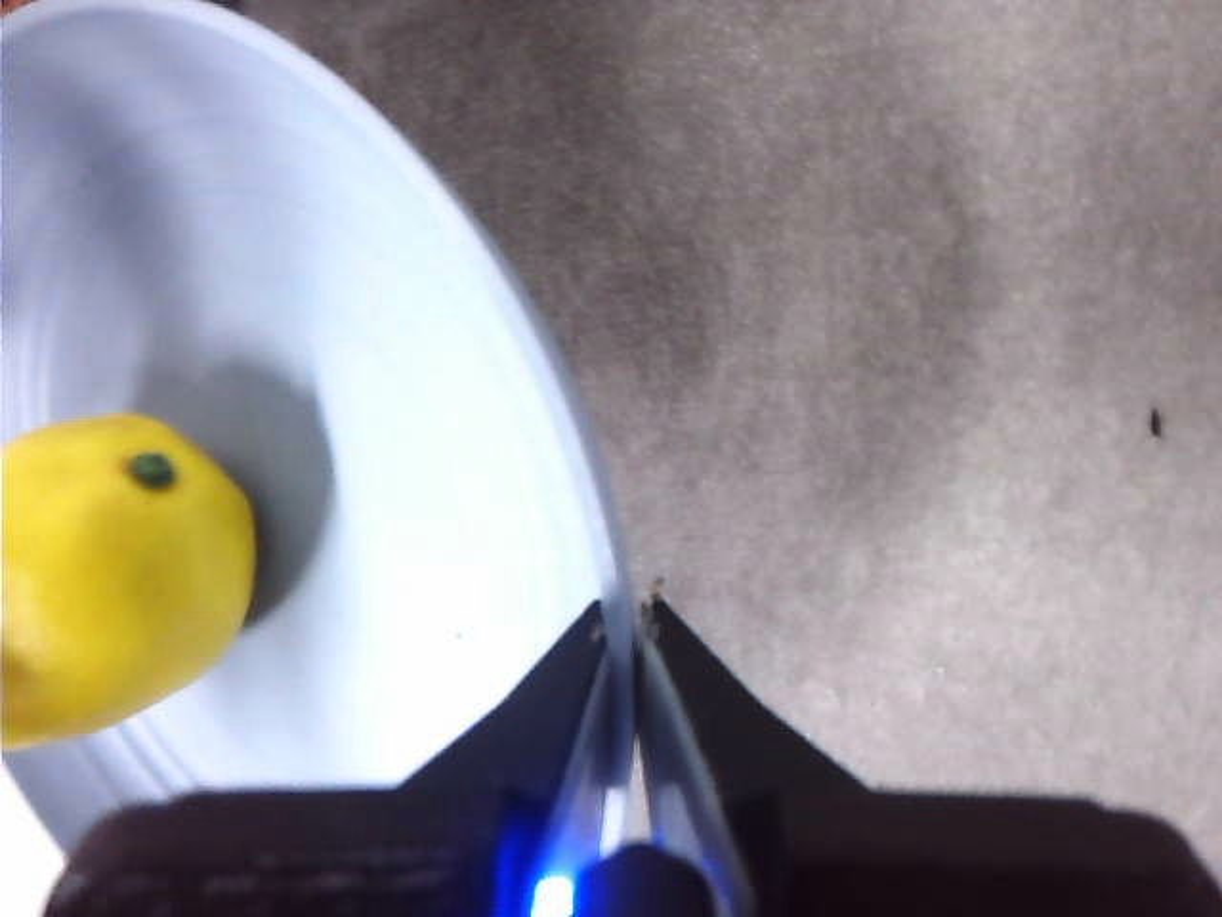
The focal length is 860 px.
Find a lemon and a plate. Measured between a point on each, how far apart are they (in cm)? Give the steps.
Lemon: at (128, 530), depth ≈ 16.7 cm
Plate: at (239, 262), depth ≈ 16.6 cm
Offset in the image plane ≈ 5.6 cm
Depth offset = 16.7 - 16.6 = 0.1 cm
Straight-line distance = √(offset in the image plane² + depth offset²) = √(5.6² + 0.1²) = 5.6 cm
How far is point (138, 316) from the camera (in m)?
0.180
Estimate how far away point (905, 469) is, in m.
0.193
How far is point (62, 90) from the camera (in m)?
0.156
